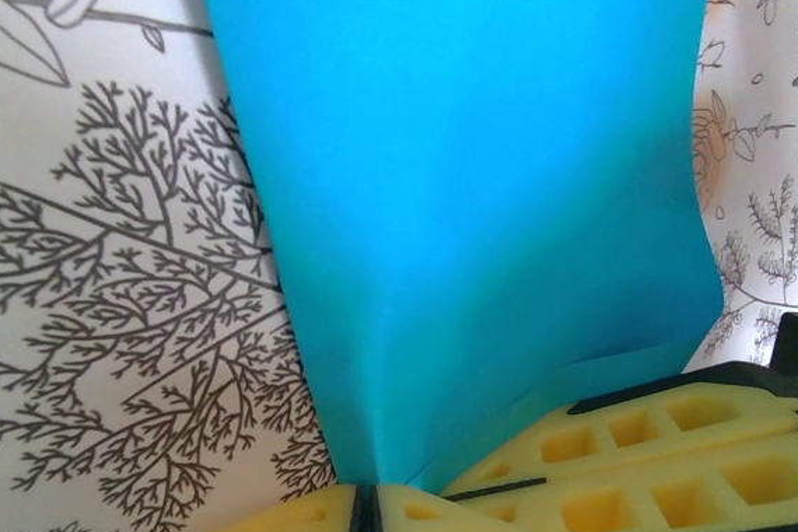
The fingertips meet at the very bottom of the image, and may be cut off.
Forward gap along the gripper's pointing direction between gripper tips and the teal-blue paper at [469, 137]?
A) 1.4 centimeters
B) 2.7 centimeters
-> A
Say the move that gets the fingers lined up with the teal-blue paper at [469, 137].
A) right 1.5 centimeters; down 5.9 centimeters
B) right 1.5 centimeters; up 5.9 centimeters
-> B
